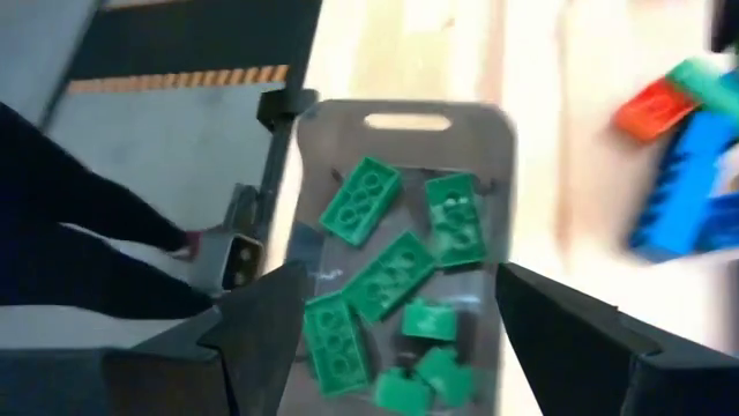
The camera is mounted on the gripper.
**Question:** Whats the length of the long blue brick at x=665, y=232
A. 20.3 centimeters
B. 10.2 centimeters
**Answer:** B.

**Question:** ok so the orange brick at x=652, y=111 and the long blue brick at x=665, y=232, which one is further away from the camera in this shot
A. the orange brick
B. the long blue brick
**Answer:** A.

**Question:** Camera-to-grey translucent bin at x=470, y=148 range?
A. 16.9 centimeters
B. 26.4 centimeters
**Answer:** B.

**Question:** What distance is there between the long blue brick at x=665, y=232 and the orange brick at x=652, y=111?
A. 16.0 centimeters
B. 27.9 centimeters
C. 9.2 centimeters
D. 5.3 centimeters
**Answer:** C.

